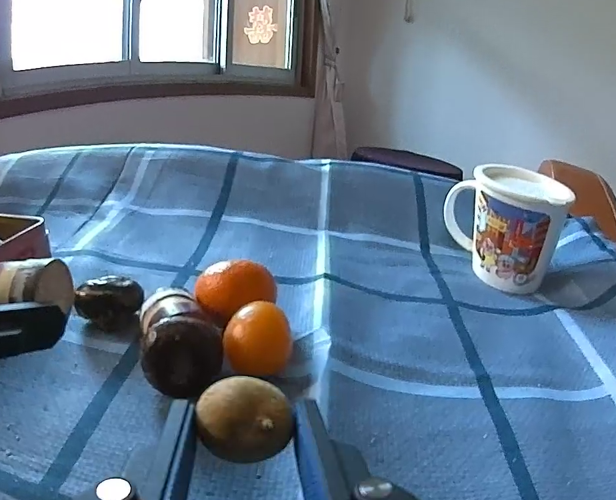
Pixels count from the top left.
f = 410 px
Question: What is the depth value of the spot at pixel (263,139)?
Answer: Approx. 2.139m

Question: How far off is the spot at pixel (550,453) from whoever took this picture?
Answer: Approx. 0.165m

Question: The spot at pixel (564,125): less than 1m from camera?
Answer: No

Question: Is the spot at pixel (478,100) at a shallower depth than the spot at pixel (57,381)?
Answer: No

Question: How far is the spot at pixel (550,453) from the spot at pixel (330,175)?
Answer: Approx. 0.344m

